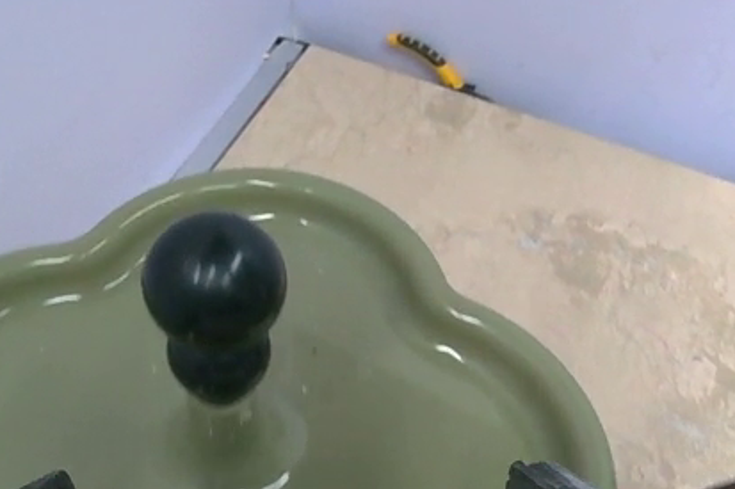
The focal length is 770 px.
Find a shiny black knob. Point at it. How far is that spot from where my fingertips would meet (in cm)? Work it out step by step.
Where the fingertips would meet: pixel (303, 483), depth: about 14.8 cm
Shiny black knob: pixel (214, 265), depth: about 14.6 cm
Ahead = object depth - fingertip depth = 14.6 - 14.8 = -0.2 cm
Right of the fingertips: about -1.7 cm
Down from the fingertips: about -4.2 cm
Straight-line distance = sqrt(ahead^2 + right^2 + down^2) = sqrt((-0.2)^2 + (-1.7)^2 + (-4.2)^2) = 4.5 cm
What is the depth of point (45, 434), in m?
0.205
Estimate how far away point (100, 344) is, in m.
0.225
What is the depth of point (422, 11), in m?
0.701
